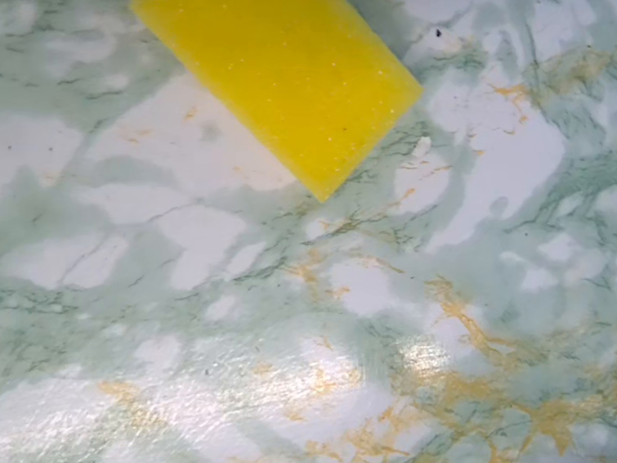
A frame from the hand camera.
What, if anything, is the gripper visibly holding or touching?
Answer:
Nothing; no gripper is visible
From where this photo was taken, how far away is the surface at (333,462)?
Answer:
Estimated at 294 millimetres.
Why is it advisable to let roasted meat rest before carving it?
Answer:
Resting helps the meat retain its juices when it is carved.
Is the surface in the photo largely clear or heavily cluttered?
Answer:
The surface is largely clear.
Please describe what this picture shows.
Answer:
The picture shows a flat yellow object with straight edges, resembling a sponge, at the top of a glossy, marble-patterned surface in white, green and gold, with light reflecting near the bottom.
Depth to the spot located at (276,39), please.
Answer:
Roughly 240 millimetres from the viewpoint.
